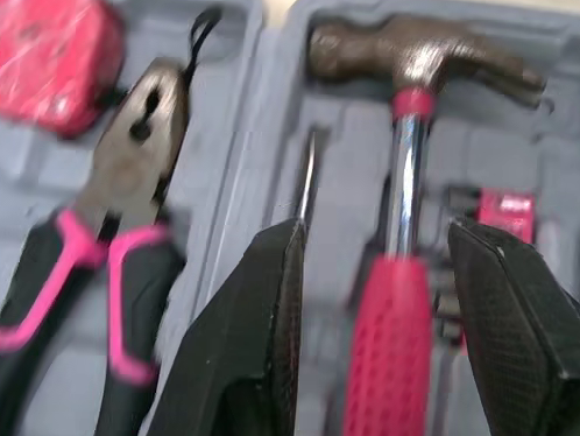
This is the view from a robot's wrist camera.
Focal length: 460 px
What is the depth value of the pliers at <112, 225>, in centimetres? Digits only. 14.2
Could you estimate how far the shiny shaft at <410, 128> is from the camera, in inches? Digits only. 5.6
